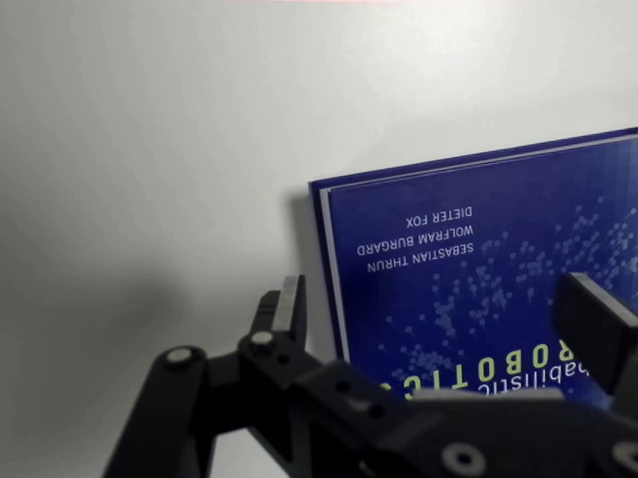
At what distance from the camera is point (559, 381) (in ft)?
0.890

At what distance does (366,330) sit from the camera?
0.239 metres

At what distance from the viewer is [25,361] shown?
0.248 metres

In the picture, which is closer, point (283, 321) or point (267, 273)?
point (283, 321)

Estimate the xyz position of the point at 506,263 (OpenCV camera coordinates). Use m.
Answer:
(0.102, 0.014, 0.243)

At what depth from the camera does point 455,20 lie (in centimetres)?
24.0

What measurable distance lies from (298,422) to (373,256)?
5.50 inches

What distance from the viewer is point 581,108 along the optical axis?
0.264 meters

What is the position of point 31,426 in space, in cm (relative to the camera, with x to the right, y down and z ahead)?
(-15.7, 10.3, 25.8)

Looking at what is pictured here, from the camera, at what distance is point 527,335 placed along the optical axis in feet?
0.846

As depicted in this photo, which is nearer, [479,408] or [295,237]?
[479,408]

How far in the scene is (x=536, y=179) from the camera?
0.762 feet

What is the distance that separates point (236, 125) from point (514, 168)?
5.67 inches

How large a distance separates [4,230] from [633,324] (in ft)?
0.866

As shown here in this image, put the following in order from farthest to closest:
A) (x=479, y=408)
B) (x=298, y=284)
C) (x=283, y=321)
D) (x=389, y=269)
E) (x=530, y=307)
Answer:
1. (x=530, y=307)
2. (x=389, y=269)
3. (x=298, y=284)
4. (x=283, y=321)
5. (x=479, y=408)

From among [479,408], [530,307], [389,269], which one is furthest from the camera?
[530,307]

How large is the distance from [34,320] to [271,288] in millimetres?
123

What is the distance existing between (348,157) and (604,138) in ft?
0.530

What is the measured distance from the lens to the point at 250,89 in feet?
0.762

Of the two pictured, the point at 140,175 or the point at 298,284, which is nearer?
the point at 298,284

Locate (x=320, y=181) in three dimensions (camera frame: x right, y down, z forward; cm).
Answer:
(0.1, -3.1, 24.8)

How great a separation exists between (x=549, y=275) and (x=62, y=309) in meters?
0.263

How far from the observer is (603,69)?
0.261m
